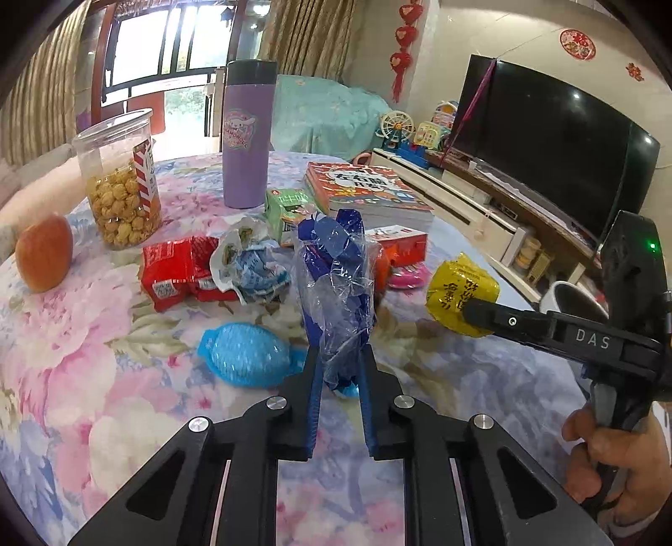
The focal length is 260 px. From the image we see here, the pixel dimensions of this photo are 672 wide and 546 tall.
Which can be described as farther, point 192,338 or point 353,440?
point 192,338

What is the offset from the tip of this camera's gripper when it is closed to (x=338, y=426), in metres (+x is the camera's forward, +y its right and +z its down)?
(0.000, 0.000, 0.043)

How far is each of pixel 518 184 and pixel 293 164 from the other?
1193 mm

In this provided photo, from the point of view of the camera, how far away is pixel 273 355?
0.459ft

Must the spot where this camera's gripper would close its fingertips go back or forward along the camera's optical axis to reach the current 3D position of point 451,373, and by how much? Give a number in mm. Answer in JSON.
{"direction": "forward", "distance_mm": 37}

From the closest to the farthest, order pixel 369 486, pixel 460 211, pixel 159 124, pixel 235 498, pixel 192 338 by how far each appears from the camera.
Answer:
pixel 235 498, pixel 369 486, pixel 192 338, pixel 460 211, pixel 159 124

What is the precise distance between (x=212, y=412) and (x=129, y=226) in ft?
0.74

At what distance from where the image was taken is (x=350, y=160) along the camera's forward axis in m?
1.62

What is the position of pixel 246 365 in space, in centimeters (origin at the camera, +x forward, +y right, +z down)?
(13.2, -5.2, 4.3)

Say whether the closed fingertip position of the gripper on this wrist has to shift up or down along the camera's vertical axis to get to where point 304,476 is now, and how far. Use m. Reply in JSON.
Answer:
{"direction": "down", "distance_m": 0.062}

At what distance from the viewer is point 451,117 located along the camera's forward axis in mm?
1285

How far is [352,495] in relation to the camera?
10.2 cm

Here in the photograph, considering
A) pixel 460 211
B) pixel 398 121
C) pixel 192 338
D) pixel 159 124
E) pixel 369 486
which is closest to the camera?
pixel 369 486

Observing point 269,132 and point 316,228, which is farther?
point 269,132

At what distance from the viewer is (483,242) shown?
1137mm

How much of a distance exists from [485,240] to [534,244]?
25.8 cm

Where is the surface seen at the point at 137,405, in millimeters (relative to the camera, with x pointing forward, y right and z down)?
(108, -122, 71)

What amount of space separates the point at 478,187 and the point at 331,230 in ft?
4.19

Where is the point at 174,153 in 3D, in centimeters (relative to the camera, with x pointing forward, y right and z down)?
(198.6, -169.7, -138.0)

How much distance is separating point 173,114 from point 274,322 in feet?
12.13

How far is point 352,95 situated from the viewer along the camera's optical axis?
156.5 cm

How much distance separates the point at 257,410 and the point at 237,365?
0.07 metres

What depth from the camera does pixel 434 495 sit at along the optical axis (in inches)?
1.59

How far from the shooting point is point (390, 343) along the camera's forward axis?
178mm

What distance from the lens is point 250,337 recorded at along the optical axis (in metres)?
0.14

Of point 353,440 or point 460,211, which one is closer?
point 353,440

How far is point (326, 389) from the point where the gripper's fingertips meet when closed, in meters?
0.03
